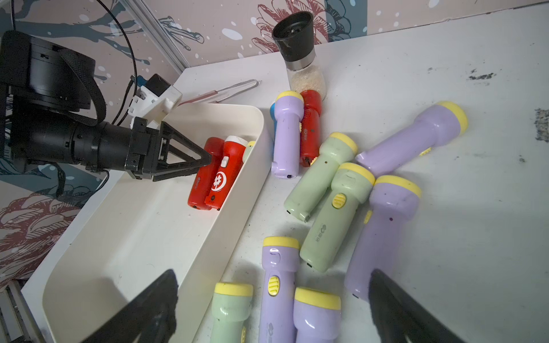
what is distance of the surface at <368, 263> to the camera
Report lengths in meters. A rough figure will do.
0.19 meters.
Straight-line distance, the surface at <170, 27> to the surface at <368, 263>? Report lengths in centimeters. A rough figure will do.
80 centimeters.
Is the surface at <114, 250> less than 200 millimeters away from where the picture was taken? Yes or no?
No.
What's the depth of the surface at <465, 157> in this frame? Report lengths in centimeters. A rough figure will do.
23 centimeters.
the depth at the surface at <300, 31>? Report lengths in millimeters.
267 millimeters.
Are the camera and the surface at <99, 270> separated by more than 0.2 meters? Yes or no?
Yes.
